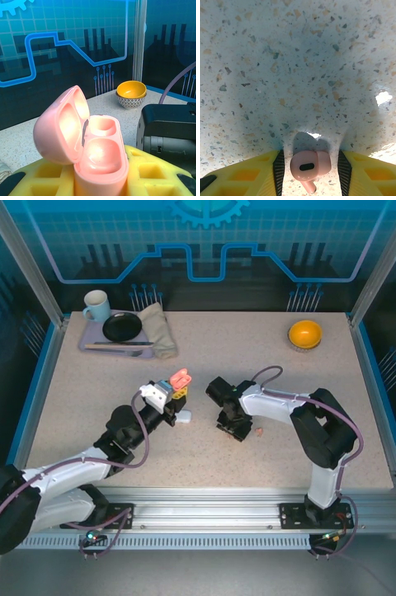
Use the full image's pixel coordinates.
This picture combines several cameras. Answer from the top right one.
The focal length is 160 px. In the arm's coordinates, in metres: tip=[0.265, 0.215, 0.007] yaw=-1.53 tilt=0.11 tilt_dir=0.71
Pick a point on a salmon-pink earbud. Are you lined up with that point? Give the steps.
Salmon-pink earbud: pixel (309, 167)
Spot straight below the gripper: (311, 158)
Gap right in the picture ≈ -0.001 m
Gap up in the picture ≈ 0.006 m, ignoring height (the point only appears below the landing spot because of the viewpoint)
Picture right, in the arm's axes = (cos(yaw), sin(yaw)) = (cos(-1.53), sin(-1.53)) = (0.041, -0.999)
Picture up, in the arm's axes = (-sin(yaw), cos(yaw)) = (0.999, 0.041)
Move = gap right × picture right + gap up × picture up = -0.001 × (0.041, -0.999) + 0.006 × (0.999, 0.041) = (0.006, 0.001) m
Target = tip + move = (0.265, 0.215) + (0.006, 0.001) = (0.271, 0.216) m
Distance to move = √(0.006² + 0.001²) = 0.006 m
Lined up (within 0.02 m)? 0.006 < 0.02, so yes
